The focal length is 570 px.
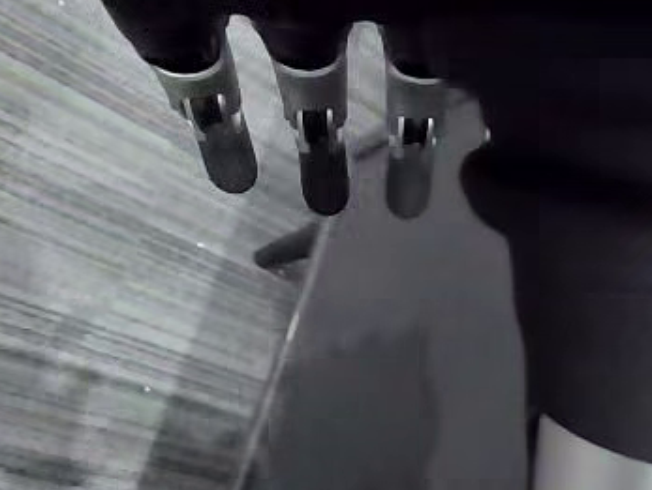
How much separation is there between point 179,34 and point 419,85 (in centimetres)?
5.1

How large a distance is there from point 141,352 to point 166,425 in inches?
3.32

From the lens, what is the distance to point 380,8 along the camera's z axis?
0.215ft

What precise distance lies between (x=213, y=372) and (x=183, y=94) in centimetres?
57.4

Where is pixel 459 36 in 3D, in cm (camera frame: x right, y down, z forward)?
(1.3, -2.1, 5.6)

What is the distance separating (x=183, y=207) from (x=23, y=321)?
0.189m

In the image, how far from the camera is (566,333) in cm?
6.3

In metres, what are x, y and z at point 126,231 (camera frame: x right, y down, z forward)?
(-0.205, -0.012, 0.655)

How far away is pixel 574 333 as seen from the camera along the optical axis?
0.062 meters

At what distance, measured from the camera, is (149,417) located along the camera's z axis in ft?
2.115

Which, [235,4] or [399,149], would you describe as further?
[399,149]

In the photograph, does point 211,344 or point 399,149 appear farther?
point 211,344

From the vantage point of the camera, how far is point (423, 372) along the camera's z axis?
0.315 meters

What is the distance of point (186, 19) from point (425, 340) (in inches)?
10.34

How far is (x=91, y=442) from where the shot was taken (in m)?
0.621

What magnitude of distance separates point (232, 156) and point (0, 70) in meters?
0.564

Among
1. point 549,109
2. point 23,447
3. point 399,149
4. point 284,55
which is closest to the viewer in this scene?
point 549,109

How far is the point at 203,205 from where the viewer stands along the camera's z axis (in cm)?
68.7

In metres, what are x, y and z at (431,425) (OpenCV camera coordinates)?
(0.055, 0.096, 0.293)

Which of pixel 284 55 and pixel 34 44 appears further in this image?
pixel 34 44

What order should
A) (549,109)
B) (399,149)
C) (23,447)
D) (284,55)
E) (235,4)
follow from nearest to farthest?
(549,109)
(235,4)
(284,55)
(399,149)
(23,447)

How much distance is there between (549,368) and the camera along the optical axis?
0.068m

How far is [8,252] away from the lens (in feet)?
2.015
